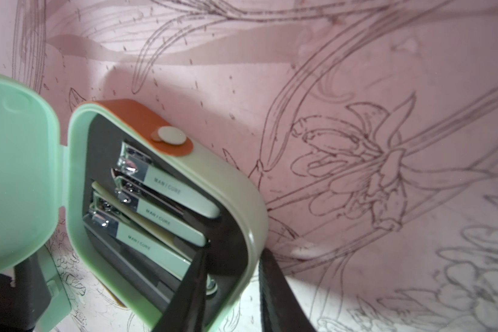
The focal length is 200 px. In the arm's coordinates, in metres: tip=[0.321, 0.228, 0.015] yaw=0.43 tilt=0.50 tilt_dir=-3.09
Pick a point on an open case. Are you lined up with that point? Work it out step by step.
Open case: pixel (251, 211)
Going straight down, the gripper lands at: (235, 262)
Error right in the picture ≈ 0.008 m
Error up in the picture ≈ 0.030 m
Picture right, in the arm's axes = (cos(yaw), sin(yaw)) = (cos(0.43), sin(0.43)) = (0.909, 0.417)
Picture up, in the arm's axes = (-sin(yaw), cos(yaw)) = (-0.417, 0.909)
Move = error right × picture right + error up × picture up = 0.008 × (0.909, 0.417) + 0.030 × (-0.417, 0.909) = (-0.005, 0.031) m
New position = tip + move = (0.321, 0.228) + (-0.005, 0.031) = (0.316, 0.259) m
Length of the move = √((-0.005)² + 0.031²) = 0.031 m
Lined up (within 0.02 m)? 0.031 ≥ 0.02, so no
